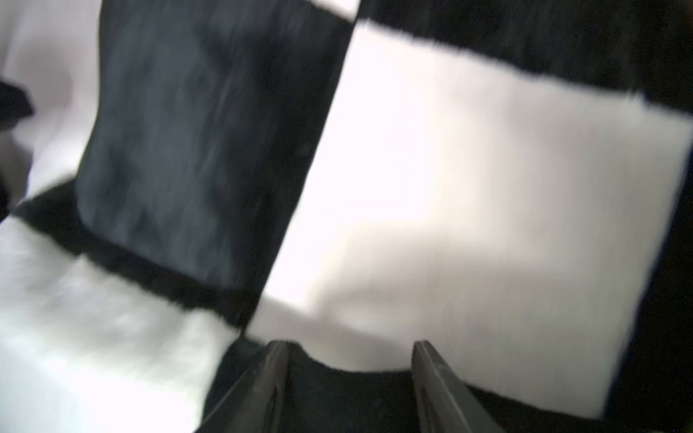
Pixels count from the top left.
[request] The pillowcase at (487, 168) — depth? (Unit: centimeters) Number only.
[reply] 11.0
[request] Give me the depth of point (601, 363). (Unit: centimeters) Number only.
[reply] 9.9
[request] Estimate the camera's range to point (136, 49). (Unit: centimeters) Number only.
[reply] 11.9
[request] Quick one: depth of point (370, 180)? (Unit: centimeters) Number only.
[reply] 11.5
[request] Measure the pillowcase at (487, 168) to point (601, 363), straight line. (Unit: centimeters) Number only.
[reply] 8.7
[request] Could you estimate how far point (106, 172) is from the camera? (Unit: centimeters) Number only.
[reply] 12.0
